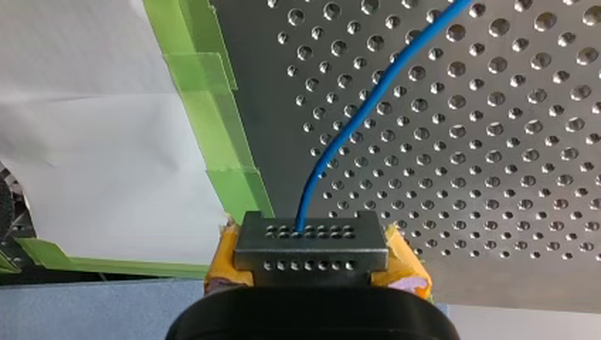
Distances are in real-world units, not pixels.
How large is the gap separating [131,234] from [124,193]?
0.062m

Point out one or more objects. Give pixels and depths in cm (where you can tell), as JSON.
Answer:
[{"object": "perforated table", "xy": [496, 176], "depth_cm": 27.8}, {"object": "blue cable", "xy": [369, 99]}]

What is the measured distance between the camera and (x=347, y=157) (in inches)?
11.56

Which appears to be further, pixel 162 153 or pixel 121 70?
pixel 162 153

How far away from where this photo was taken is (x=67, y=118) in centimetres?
34.4

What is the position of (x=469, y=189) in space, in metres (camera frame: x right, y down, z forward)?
(0.114, 0.005, 0.290)

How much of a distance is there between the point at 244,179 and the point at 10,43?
195 millimetres

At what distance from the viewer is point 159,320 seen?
496 millimetres

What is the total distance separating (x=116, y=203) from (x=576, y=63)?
371mm

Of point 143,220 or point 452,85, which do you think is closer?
point 452,85

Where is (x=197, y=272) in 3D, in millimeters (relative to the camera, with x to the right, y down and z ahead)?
(-111, 96, 454)

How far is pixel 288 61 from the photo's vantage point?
253 millimetres

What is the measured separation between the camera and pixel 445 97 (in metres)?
0.250

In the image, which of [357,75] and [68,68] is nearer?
[357,75]

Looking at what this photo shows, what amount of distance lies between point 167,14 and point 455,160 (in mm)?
200

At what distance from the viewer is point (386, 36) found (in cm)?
23.1

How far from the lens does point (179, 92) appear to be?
29.0 centimetres

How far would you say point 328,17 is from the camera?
0.231m
